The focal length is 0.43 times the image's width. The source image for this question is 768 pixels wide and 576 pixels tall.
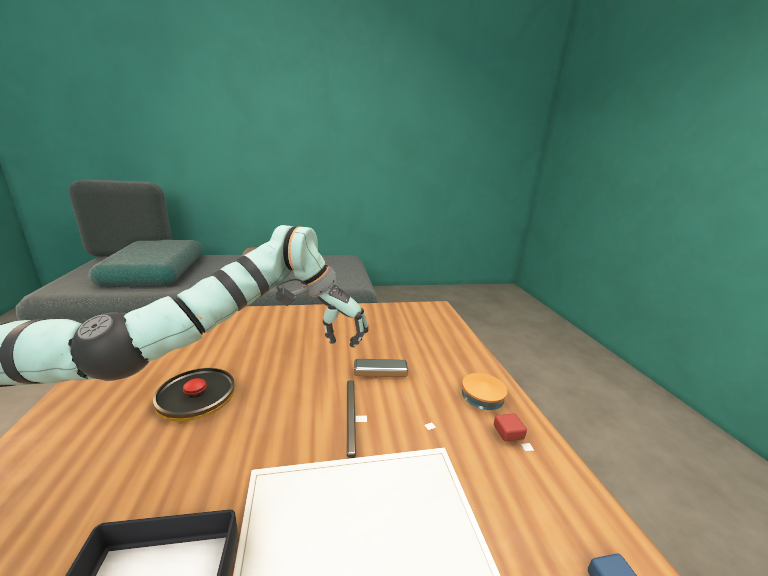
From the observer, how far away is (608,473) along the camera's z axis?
60.63 inches

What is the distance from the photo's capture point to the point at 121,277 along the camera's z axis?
1977 mm

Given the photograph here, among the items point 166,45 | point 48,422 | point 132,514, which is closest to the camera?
point 132,514

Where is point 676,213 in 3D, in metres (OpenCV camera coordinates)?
(1.735, -0.442, 2.055)

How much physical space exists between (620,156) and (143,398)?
2.98 m

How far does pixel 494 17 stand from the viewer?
272.5cm

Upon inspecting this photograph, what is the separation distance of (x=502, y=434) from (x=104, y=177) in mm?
3263

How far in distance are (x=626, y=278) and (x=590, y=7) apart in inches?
82.75

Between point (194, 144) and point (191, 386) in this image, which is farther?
point (194, 144)

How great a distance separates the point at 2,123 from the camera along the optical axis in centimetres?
240.2

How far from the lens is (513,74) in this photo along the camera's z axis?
2913mm

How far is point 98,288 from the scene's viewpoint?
6.580 feet

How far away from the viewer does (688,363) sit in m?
2.00

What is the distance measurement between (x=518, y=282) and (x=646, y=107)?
1.82 m

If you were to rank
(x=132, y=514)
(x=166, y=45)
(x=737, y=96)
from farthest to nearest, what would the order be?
(x=166, y=45), (x=737, y=96), (x=132, y=514)

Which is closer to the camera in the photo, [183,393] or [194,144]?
[183,393]

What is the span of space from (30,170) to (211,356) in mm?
2866

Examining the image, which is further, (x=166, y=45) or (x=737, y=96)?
(x=166, y=45)

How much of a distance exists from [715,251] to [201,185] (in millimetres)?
3434

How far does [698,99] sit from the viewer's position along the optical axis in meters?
1.93

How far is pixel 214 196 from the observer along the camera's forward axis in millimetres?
2834

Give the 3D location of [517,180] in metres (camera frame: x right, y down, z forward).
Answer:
(1.264, -1.018, 3.281)

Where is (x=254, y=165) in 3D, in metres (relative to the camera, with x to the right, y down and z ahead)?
(-1.048, -0.991, 2.803)
